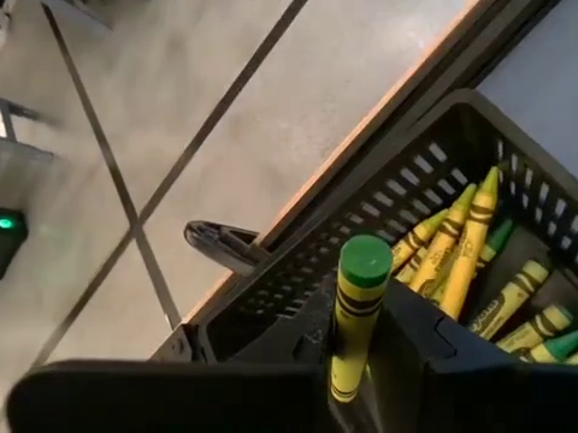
Operator: Depth reading at the yellow crayon @ (353, 315)?
[A] 1.8 in [B] 3.1 in [C] 5.4 in
Robot: B
Operator: Which of the spot at pixel (400, 253) and the black basket @ (541, 191) is at the greater distance from the camera?
[A] the spot at pixel (400, 253) [B] the black basket @ (541, 191)
Robot: A
Operator: What's the depth to the spot at pixel (202, 141)?
[A] 66.6 in [B] 131.0 in
Robot: A
